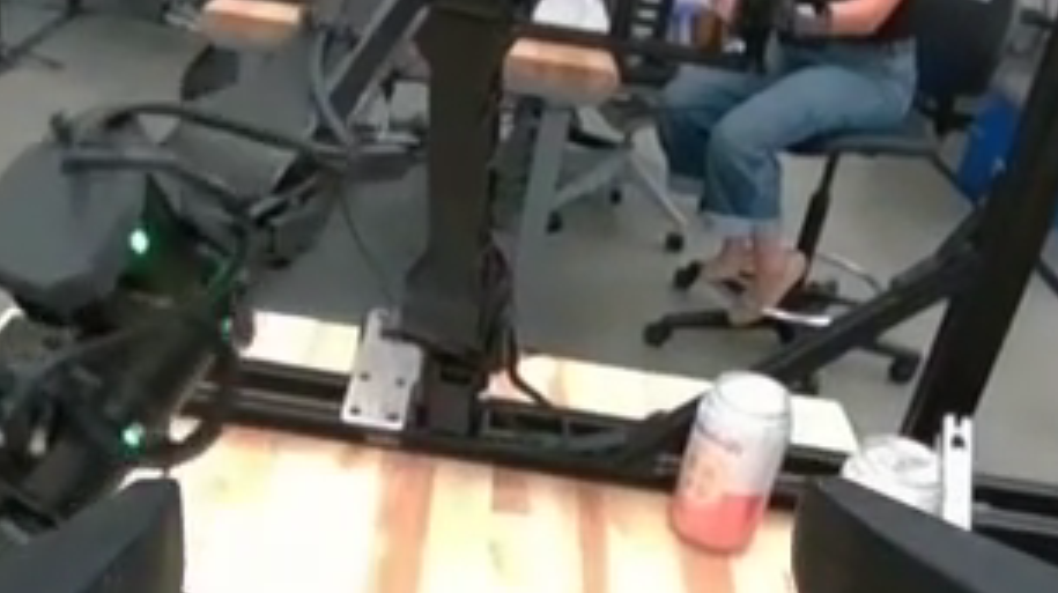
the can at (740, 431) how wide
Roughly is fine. I'd estimate 0.06 metres.
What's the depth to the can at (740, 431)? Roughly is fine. About 0.80 metres from the camera.
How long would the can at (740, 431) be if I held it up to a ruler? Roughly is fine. It's about 0.13 metres long.
